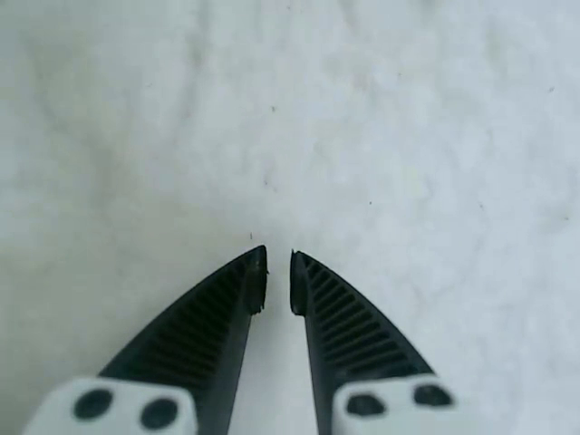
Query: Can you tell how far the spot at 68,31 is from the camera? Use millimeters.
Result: 142 mm.
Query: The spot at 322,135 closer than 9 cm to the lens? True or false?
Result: False.
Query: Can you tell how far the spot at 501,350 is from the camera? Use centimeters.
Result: 14.3 cm.
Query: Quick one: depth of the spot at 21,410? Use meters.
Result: 0.136 m.
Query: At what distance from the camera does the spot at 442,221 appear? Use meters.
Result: 0.144 m.
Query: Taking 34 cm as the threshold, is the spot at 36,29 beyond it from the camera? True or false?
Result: False.
